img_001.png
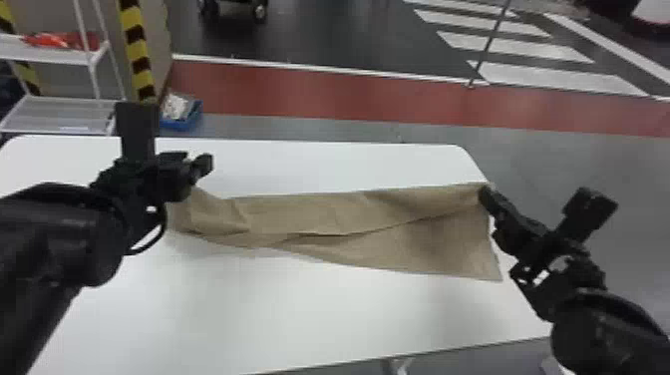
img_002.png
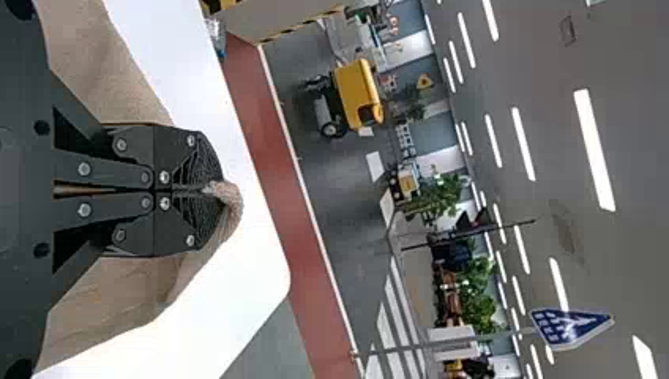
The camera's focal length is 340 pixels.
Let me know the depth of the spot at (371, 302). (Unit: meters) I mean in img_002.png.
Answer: 4.2 m.
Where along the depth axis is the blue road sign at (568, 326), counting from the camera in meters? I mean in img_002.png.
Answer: 2.5 m.
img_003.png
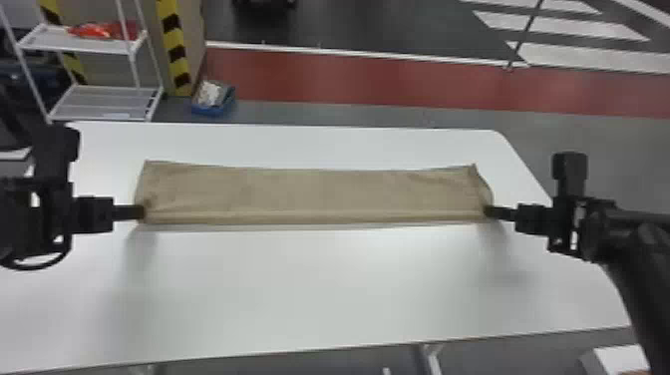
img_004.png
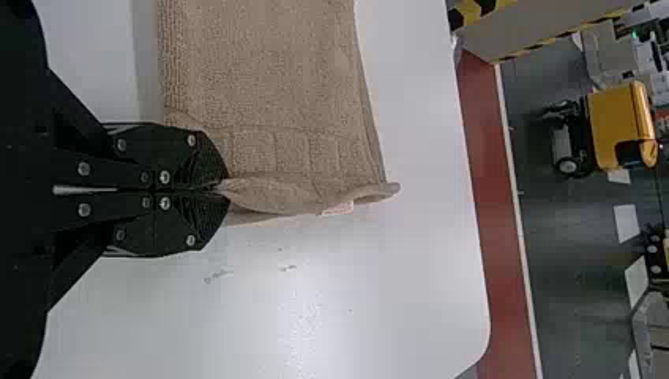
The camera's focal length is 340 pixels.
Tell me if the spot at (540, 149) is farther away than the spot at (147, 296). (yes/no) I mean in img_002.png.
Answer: Yes.
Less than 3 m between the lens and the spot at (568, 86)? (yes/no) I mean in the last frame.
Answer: No.
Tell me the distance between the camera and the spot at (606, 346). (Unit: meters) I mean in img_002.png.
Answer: 4.6 m.
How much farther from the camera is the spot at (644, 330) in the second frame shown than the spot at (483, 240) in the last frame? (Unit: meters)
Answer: 1.5 m.
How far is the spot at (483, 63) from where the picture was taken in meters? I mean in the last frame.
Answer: 2.4 m.
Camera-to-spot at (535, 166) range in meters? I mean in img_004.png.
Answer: 2.8 m.
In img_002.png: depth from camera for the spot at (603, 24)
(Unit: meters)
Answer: 2.7 m.
